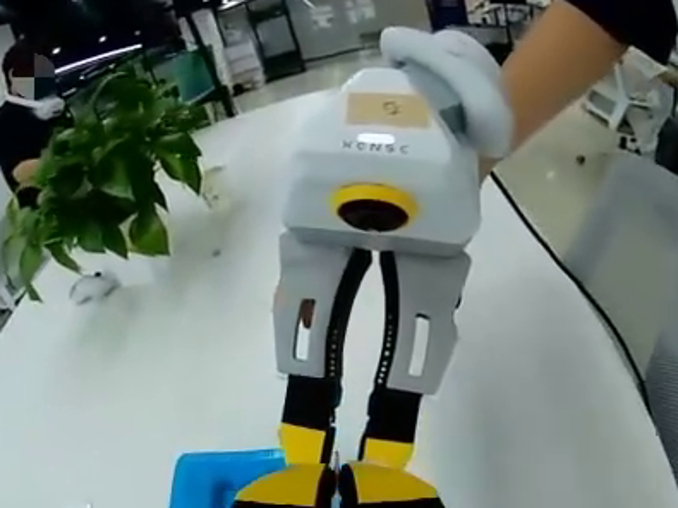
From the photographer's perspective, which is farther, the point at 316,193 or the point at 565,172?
the point at 565,172

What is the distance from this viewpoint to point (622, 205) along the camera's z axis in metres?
0.296

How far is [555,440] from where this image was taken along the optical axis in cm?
22.8

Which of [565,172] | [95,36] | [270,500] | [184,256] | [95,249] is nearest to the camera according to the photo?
[270,500]

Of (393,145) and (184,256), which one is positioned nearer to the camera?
(393,145)

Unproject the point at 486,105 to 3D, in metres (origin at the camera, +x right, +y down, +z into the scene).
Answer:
(0.050, -0.052, 0.109)

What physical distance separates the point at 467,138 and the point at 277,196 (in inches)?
23.82

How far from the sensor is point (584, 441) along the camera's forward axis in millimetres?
217

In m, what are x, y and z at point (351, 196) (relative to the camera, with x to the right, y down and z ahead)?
(0.004, -0.017, 0.109)

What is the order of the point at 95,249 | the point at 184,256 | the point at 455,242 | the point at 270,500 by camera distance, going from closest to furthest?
the point at 270,500
the point at 455,242
the point at 95,249
the point at 184,256

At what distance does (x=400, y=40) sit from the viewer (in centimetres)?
11.8

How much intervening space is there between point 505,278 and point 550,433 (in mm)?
193

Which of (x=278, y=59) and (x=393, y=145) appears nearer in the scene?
(x=393, y=145)

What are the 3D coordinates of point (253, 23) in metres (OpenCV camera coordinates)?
(-1.456, -4.132, 5.315)

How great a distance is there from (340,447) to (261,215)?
0.465 m

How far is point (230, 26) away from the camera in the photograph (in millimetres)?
5308

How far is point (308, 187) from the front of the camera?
0.112m

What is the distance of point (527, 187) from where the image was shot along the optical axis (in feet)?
6.332

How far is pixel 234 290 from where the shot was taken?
0.488m

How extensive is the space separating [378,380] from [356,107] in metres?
0.108

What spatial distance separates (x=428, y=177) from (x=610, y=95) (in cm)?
231.2

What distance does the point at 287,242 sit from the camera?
0.165 m

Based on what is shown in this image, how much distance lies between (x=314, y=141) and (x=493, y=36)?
5418mm
